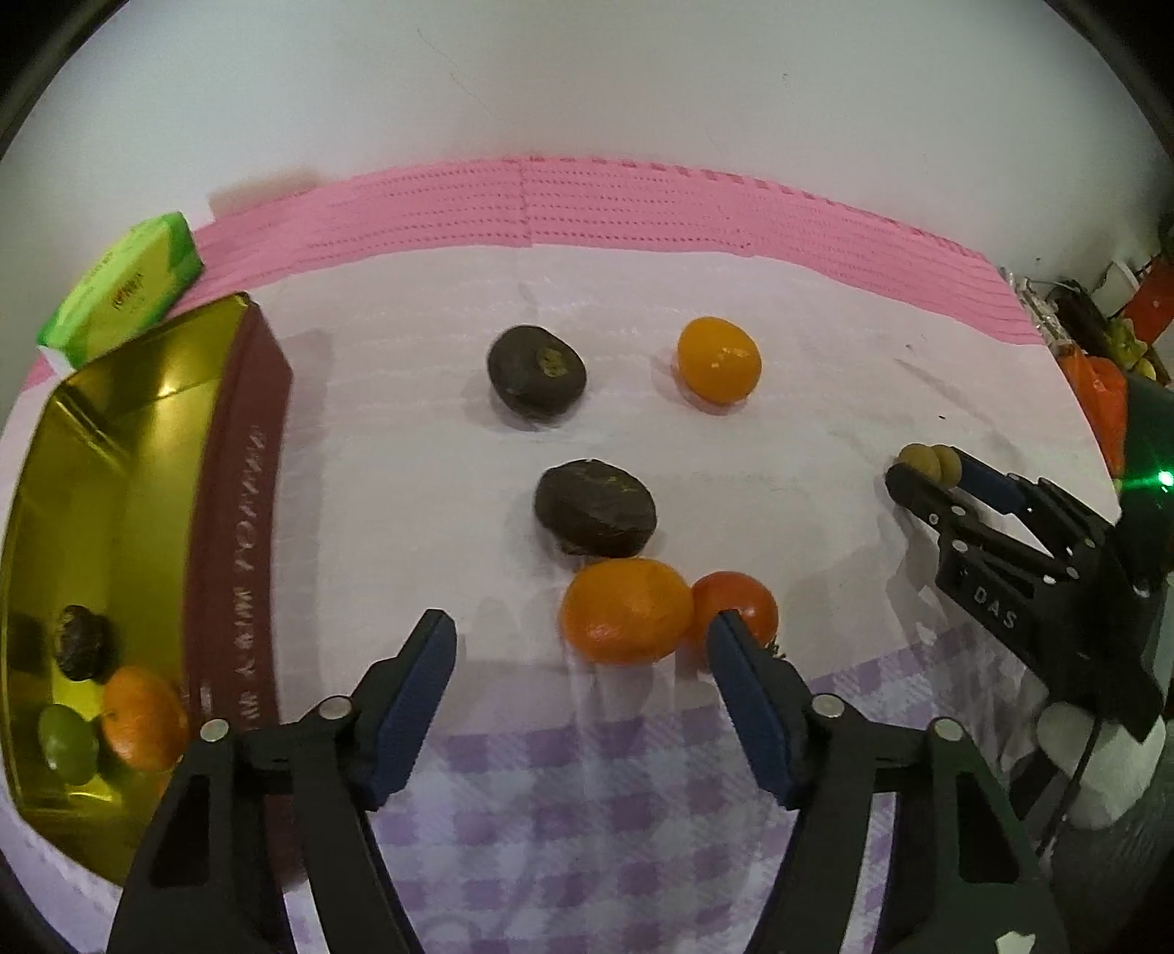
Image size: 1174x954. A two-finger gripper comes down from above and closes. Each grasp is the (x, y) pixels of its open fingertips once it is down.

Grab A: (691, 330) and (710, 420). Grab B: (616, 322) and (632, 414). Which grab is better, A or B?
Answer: A

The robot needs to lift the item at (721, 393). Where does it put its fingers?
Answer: [[651, 344], [771, 405]]

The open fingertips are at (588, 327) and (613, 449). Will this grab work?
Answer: No

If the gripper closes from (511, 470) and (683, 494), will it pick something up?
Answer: No

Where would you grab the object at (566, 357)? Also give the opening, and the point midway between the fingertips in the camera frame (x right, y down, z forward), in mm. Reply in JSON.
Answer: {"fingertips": [[464, 385], [611, 387]], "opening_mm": 60, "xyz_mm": [-18, -46, 179]}

